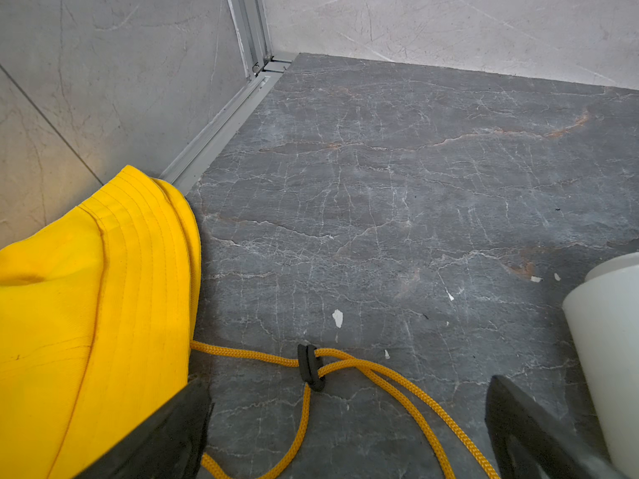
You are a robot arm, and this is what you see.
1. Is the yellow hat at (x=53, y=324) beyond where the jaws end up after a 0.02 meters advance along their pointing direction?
Yep.
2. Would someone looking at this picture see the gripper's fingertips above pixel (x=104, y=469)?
Yep.
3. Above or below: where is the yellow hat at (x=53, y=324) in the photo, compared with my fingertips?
Above.
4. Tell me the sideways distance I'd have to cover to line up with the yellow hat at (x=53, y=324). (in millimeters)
left 151
